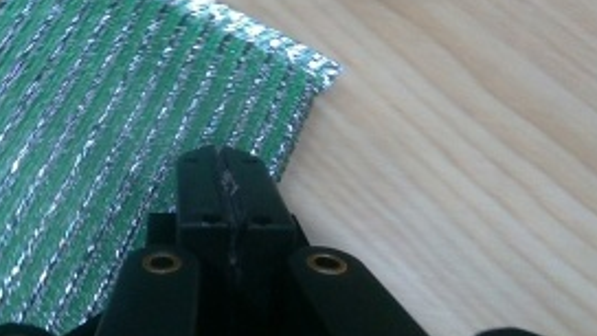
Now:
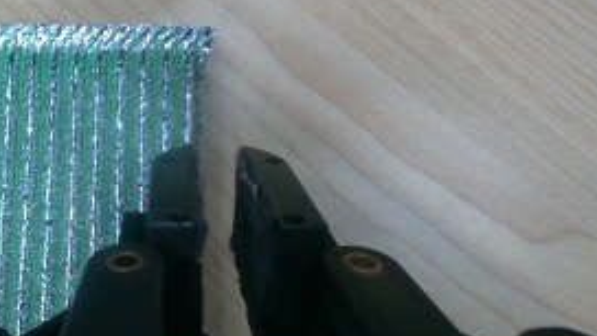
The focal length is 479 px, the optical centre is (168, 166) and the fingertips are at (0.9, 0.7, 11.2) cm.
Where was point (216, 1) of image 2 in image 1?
[409, 19]
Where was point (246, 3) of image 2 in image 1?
[438, 24]
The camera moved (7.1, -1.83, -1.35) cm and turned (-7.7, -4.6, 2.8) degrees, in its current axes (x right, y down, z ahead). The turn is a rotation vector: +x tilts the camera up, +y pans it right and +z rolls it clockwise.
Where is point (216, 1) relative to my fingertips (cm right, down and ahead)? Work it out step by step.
Match in image 1: (409, 19)
Lens distortion: small
Without the rotation = (409, 19) rotated by (7.7, 4.6, -2.8) degrees = (465, -78)
Shift in x = 465 - 216 = 249 px
Pixels from centre = 465 - 168 = 297 px
Depth = (focal length × move right - pixels from centre × move ahead) / shift = (479 × 7.1 - 297 × (-1.35)) / 249 = (3400.9 - (-400.95)) / 249 = 3801.85 / 249 = 15.3 cm
Right of the camera = (x - centre x) × depth / focal length = (216 - 168) × 15.3 / 479 = 1.5 cm
Down from the camera = (y - centre y) × depth / focal length = (1 - 166) × 15.3 / 479 = -5.3 cm
Offset = (right, down, depth) - fingertips = (1.5, -5.3, 15.3) - (0.9, 0.7, 11.2) = (0.6, -6.0, 4.1) cm
Is that point where the fingertips would close? no
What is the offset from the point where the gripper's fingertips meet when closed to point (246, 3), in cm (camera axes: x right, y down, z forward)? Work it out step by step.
Match in image 1: (438, 24)
Lens distortion: small
Without the rotation = (438, 24) rotated by (7.7, 4.6, -2.8) degrees = (498, -75)
Shift in x = 498 - 246 = 252 px
Pixels from centre = 498 - 168 = 330 px
Depth = (focal length × move right - pixels from centre × move ahead) / shift = (479 × 7.1 - 330 × (-1.35)) / 252 = (3400.9 - (-445.5)) / 252 = 3846.4 / 252 = 15.3 cm
Right of the camera = (x - centre x) × depth / focal length = (246 - 168) × 15.3 / 479 = 2.5 cm
Down from the camera = (y - centre y) × depth / focal length = (3 - 166) × 15.3 / 479 = -5.2 cm
Offset = (right, down, depth) - fingertips = (2.5, -5.2, 15.3) - (0.9, 0.7, 11.2) = (1.6, -5.9, 4.1) cm
Is that point where the fingertips would close? no
